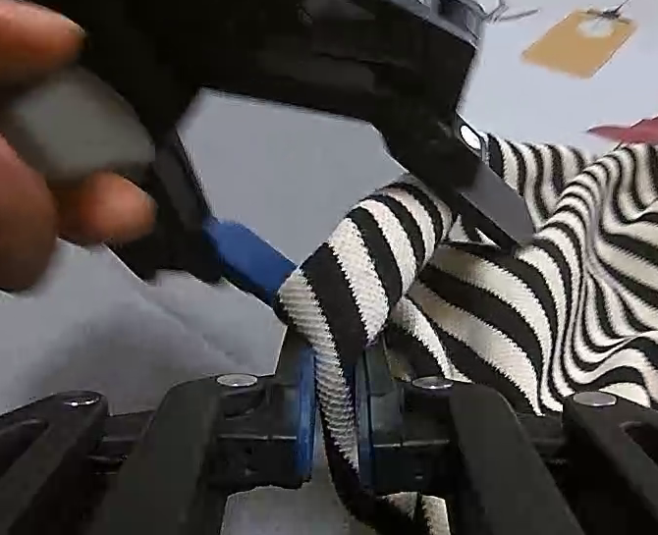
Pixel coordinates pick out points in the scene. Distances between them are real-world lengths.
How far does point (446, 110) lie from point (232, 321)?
212 mm

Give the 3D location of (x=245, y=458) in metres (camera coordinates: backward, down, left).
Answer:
(-0.094, 0.025, 0.011)

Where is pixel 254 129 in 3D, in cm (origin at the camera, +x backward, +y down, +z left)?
(-51.4, -9.8, 5.3)

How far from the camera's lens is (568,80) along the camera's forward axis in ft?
1.702

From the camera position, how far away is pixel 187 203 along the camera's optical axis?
0.250m

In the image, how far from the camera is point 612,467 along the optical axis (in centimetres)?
7.6

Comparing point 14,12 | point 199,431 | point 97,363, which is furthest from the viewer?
point 97,363

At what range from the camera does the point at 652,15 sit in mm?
591

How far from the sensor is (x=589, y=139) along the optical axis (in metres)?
0.460

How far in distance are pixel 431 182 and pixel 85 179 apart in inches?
3.83

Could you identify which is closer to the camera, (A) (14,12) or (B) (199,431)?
(B) (199,431)

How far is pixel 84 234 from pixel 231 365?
18.0 centimetres

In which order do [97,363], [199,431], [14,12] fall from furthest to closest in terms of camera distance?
[97,363] → [14,12] → [199,431]

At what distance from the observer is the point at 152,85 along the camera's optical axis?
0.194m

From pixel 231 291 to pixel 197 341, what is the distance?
0.038 meters

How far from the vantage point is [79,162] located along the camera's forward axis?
0.584 feet

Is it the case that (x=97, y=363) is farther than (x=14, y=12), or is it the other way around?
(x=97, y=363)

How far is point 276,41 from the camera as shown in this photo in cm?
18.5

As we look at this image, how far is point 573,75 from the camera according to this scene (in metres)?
0.521

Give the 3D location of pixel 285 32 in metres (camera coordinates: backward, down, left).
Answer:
(-0.183, -0.060, 0.011)

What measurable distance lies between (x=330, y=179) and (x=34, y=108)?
0.982 feet
